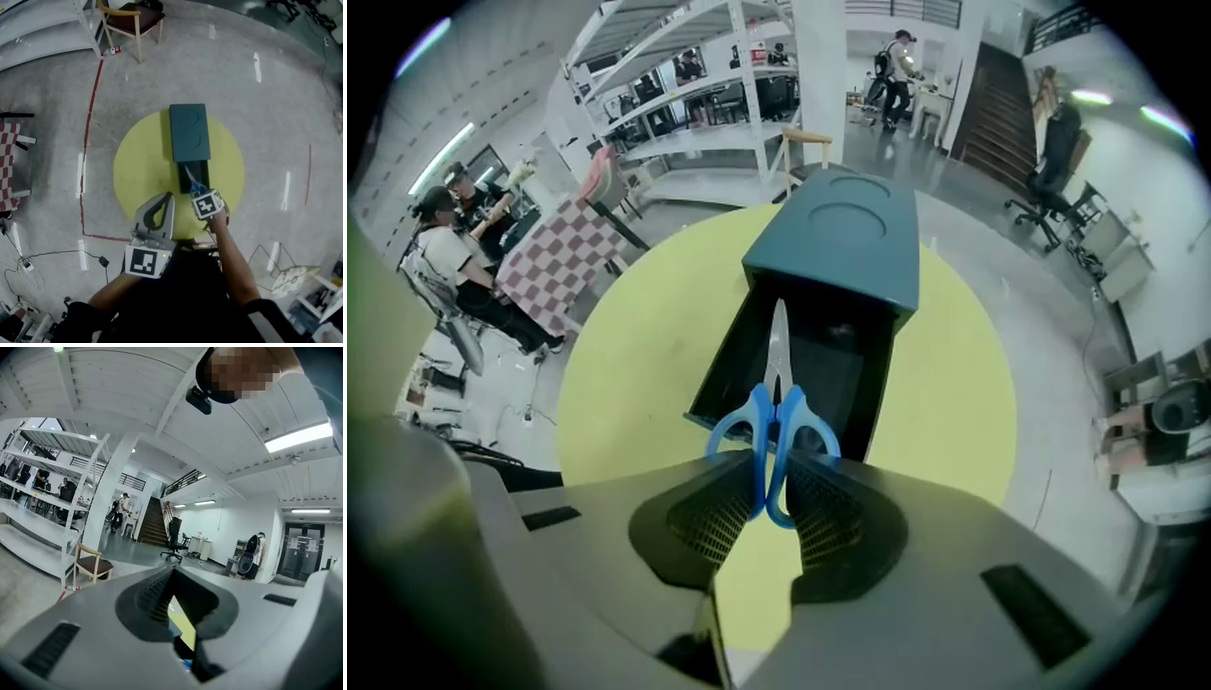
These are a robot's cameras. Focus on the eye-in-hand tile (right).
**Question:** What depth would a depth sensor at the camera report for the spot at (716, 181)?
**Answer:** Approximately 140 cm

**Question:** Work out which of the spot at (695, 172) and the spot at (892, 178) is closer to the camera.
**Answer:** The spot at (892, 178)

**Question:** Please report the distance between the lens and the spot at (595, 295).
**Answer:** Approximately 131 cm

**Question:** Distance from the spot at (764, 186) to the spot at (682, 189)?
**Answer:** Approximately 98 cm

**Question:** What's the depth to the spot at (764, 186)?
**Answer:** Approximately 106 cm

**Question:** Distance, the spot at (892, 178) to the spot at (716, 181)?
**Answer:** Approximately 137 cm

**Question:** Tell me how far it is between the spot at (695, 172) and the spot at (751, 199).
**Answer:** Approximately 104 cm

